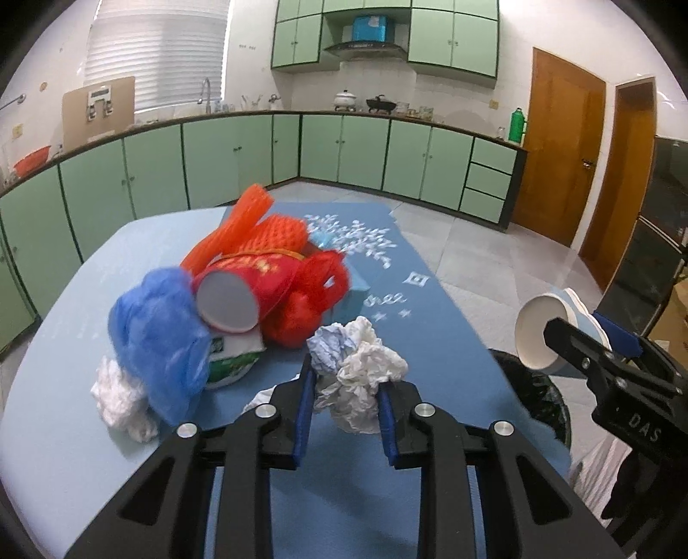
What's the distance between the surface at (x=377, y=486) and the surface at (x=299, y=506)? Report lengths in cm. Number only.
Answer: 4.8
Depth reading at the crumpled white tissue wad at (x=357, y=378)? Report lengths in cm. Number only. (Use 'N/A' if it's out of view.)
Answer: 9.8
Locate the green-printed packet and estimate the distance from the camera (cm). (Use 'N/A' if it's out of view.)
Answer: (x=232, y=365), 17.1 cm
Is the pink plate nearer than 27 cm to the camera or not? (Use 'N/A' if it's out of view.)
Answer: N/A
